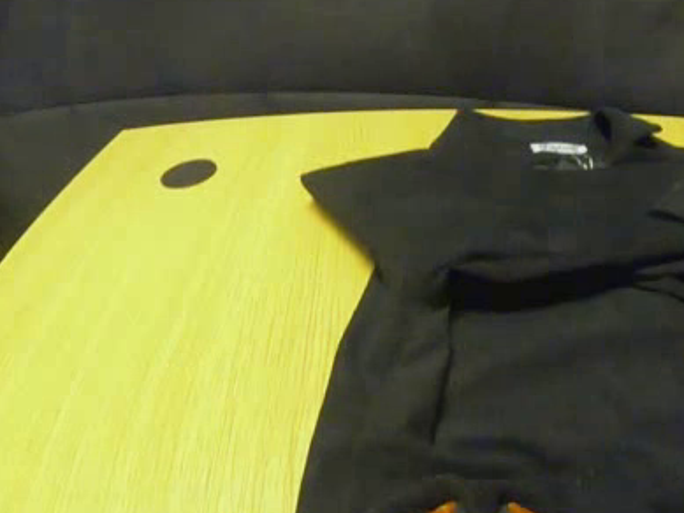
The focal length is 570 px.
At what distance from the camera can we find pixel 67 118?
77.7 centimetres

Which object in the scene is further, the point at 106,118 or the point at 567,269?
the point at 106,118

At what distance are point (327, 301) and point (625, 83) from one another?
1.768 feet

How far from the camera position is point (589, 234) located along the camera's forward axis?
291 mm

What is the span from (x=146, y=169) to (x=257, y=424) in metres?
0.342

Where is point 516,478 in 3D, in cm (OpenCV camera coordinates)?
(6.4, 10.0, 19.5)

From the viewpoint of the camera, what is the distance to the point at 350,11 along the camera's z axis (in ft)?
2.173

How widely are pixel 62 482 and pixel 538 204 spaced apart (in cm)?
33.1

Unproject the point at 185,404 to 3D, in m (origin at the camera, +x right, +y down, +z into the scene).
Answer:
(-0.079, 0.078, 0.255)

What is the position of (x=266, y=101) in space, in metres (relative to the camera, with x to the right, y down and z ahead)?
(-0.115, -0.244, 0.755)

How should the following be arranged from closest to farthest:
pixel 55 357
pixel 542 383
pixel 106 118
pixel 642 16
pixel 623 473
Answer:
pixel 623 473 → pixel 542 383 → pixel 55 357 → pixel 642 16 → pixel 106 118

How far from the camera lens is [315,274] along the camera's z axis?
0.330 meters

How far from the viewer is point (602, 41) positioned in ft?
1.929

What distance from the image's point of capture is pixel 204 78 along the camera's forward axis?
75.1cm

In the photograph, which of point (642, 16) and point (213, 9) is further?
point (213, 9)

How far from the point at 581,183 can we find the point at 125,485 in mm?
351

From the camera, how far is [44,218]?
1.425ft

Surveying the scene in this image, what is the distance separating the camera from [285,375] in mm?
265

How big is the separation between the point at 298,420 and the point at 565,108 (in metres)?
0.587

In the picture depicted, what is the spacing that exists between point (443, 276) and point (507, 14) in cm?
50.9

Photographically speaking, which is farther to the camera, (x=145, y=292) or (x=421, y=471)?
(x=145, y=292)

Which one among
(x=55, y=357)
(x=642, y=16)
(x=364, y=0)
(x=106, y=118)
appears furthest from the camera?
(x=106, y=118)

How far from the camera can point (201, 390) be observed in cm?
26.1
